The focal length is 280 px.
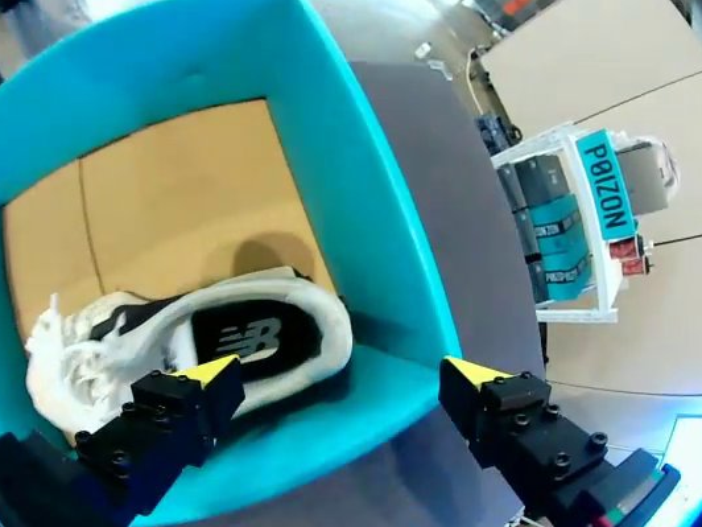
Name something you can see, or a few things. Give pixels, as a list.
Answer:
- logo-marked shoe (239,333)

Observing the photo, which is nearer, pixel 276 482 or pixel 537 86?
pixel 276 482

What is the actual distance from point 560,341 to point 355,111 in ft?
6.377

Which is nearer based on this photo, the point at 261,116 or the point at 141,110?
the point at 141,110

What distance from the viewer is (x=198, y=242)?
0.698ft

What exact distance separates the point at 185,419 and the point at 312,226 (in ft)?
0.679

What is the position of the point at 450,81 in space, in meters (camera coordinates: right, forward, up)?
(0.172, 0.377, 0.308)

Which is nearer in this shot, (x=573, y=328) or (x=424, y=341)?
(x=424, y=341)

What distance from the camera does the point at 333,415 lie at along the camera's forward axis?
0.145 meters

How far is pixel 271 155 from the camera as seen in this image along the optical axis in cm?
24.4

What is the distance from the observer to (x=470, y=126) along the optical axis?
37.8cm

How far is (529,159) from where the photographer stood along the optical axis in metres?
0.982

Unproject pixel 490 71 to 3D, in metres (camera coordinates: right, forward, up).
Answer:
(1.106, 1.594, 1.491)

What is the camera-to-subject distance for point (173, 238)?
20.4 cm

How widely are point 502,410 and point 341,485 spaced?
0.277 meters

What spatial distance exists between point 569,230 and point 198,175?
4.433 ft

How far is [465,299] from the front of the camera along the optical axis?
328 mm

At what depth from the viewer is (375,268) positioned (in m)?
0.179
